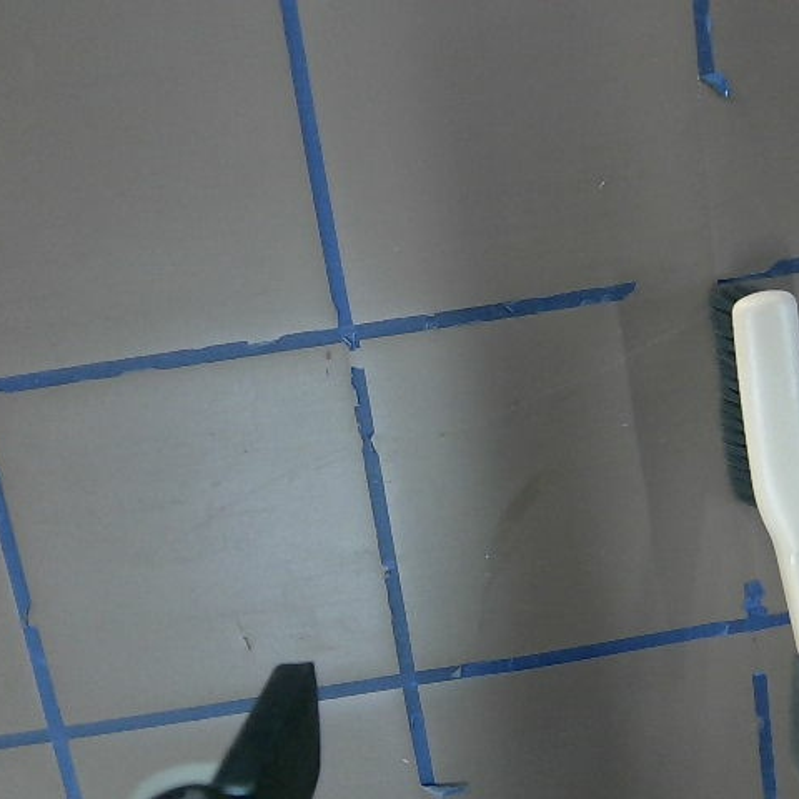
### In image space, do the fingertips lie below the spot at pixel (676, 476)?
Yes.

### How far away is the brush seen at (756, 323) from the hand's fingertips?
34.1 centimetres away.

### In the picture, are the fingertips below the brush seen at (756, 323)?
Yes.

